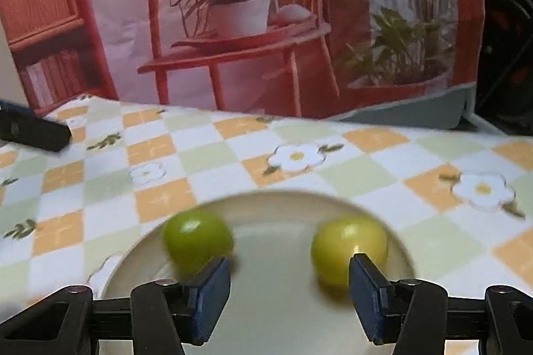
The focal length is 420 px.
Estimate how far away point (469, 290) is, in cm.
24.1
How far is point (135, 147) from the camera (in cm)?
46.9
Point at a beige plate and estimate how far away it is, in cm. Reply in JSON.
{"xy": [279, 325], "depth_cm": 23.8}
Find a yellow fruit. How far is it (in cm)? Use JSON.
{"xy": [341, 238], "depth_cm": 24.2}
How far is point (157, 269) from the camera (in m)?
0.280
